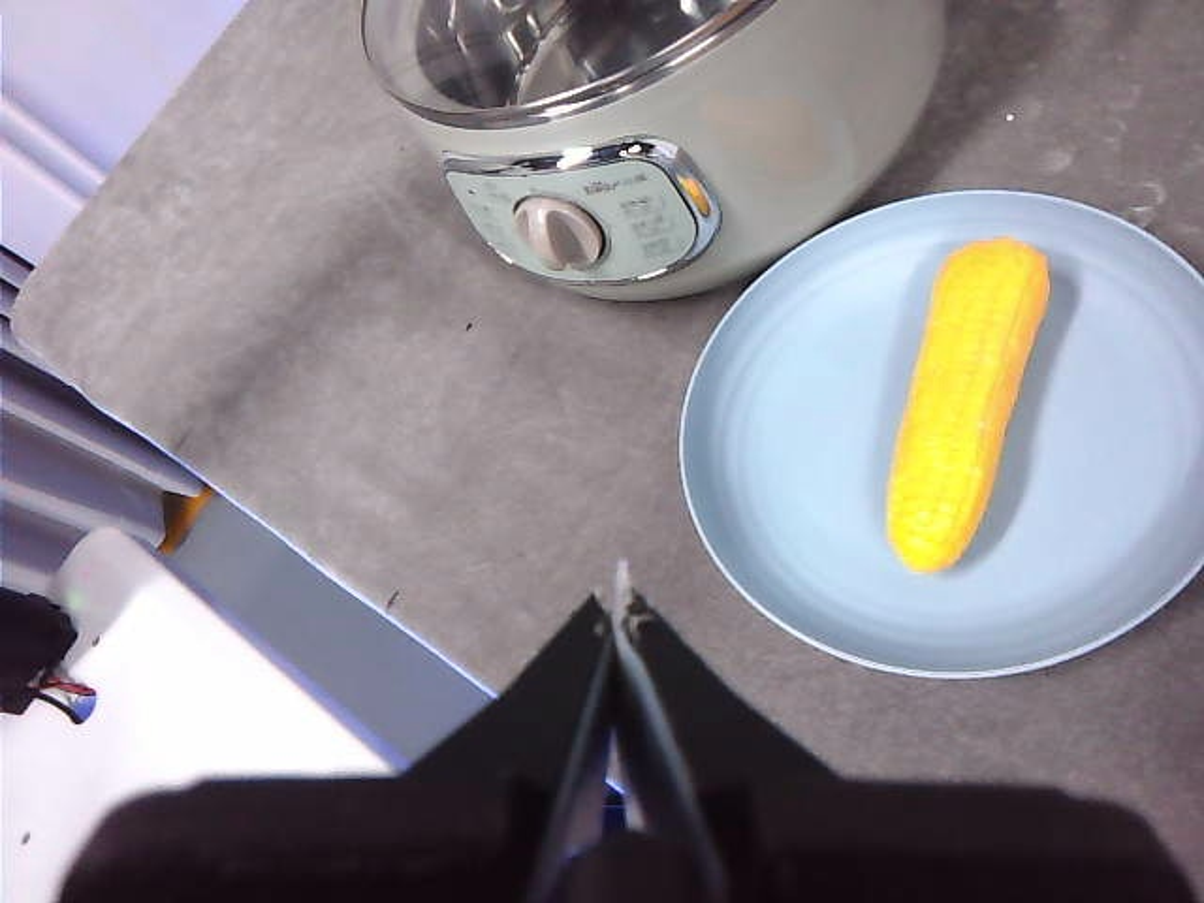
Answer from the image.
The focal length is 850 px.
Edge to edge, the yellow corn spans 3.5 cm.
In the real world, the longest dimension of the yellow corn is about 13.2 cm.
Between the light-blue plate and the yellow corn, the one that lies farther from the camera is the light-blue plate.
Along the camera's viewing axis, the sage-green steamer is 31.7 cm out.
